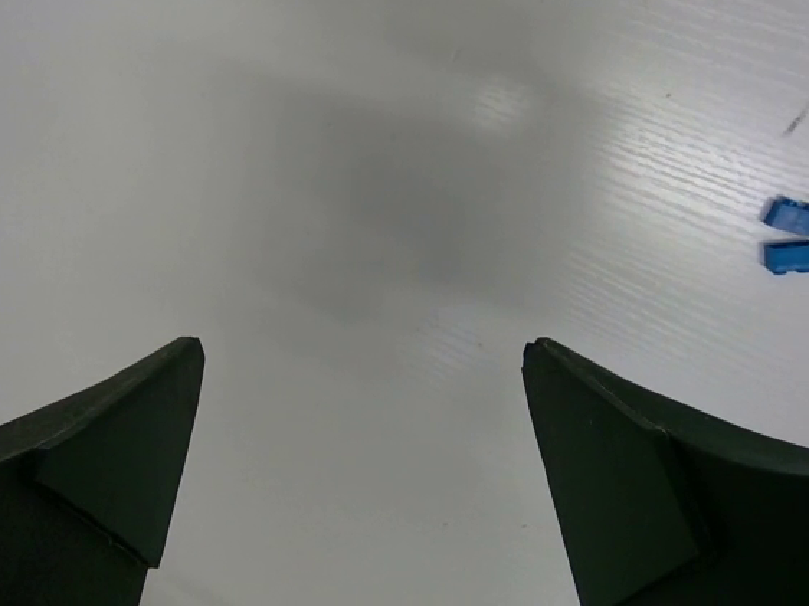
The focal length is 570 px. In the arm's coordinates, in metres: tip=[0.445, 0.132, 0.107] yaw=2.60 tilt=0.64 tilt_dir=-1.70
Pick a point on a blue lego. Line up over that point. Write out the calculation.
Blue lego: pixel (785, 256)
Where the gripper would land: (438, 245)
Error right in the picture: about 0.137 m
Error up in the picture: about 0.005 m
Picture right, in the arm's axes = (cos(yaw), sin(yaw)) = (cos(2.60), sin(2.60)) = (-0.857, 0.516)
Picture up, in the arm's axes = (-sin(yaw), cos(yaw)) = (-0.516, -0.857)
Move = error right * picture right + error up * picture up = 0.137 * (-0.857, 0.516) + 0.005 * (-0.516, -0.857) = (-0.120, 0.066) m
Target = tip + move = (0.445, 0.132) + (-0.120, 0.066) = (0.325, 0.198) m
Length of the move = sqrt((-0.120)^2 + 0.066^2) = 0.137 m
Lined up before the move (within 0.02 m)? 0.137 >= 0.02, so no
